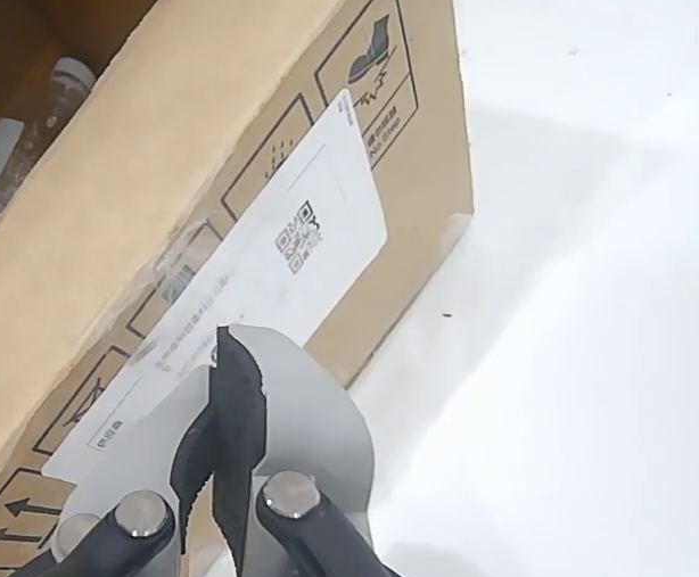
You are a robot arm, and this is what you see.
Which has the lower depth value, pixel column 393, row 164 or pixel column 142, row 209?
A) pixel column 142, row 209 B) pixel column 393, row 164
A
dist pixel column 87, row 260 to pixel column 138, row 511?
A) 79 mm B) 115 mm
A
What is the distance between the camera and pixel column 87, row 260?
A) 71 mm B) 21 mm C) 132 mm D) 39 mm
C
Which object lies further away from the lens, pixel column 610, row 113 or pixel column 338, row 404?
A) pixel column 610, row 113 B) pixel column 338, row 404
A
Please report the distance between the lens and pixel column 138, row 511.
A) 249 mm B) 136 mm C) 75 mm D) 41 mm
C
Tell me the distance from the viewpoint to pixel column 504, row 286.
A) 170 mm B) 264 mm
B
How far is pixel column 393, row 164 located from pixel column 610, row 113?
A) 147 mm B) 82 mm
A
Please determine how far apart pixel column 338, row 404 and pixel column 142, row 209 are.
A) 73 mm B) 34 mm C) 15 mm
A
